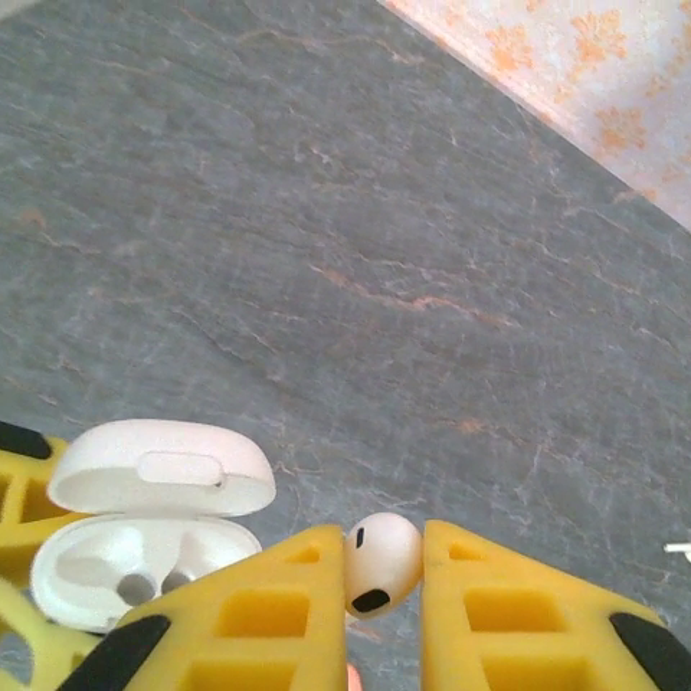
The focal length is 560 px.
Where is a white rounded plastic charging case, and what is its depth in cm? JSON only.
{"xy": [164, 481], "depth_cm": 11.2}
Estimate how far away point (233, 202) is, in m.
0.481
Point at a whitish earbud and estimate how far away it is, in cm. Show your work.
Position in the image: (385, 543)
Opposite edges: (383, 513), (383, 612)
Apparent size = 612 − 513 = 99 px
Actual size ≈ 1.5 cm
Distance = focal length × actual size ÷ apparent size = 560 × 1.5 ÷ 99 = 8.5 cm
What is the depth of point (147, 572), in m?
0.115
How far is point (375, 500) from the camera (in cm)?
41.3
